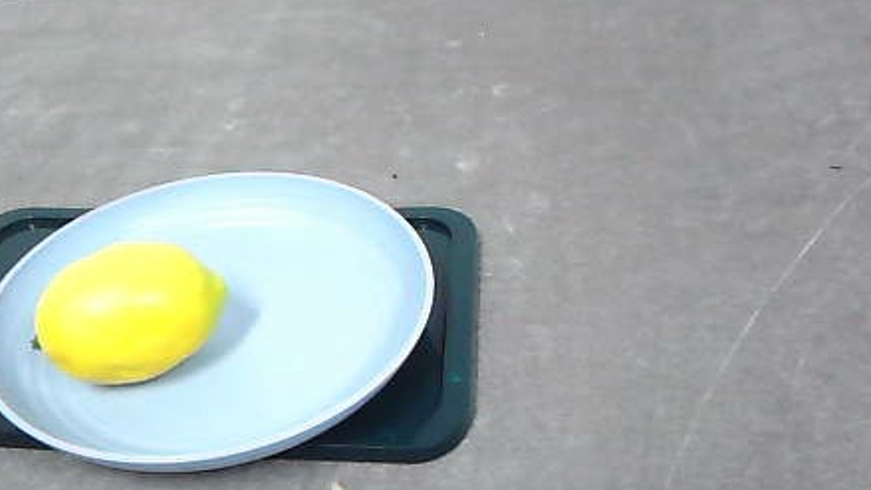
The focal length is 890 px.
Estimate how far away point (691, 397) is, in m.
0.361
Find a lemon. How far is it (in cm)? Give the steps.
Pixel: (129, 310)
Edges: (36, 313), (221, 313)
Apparent span = 221 − 36 = 185 px
Physical span ≈ 7.4 cm
Distance from the camera = focal length × physical span ÷ apparent span = 890 × 7.4 ÷ 185 = 35.6 cm
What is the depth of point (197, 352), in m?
0.398
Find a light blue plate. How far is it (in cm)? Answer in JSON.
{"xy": [324, 266], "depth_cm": 42.7}
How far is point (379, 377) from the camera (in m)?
0.344
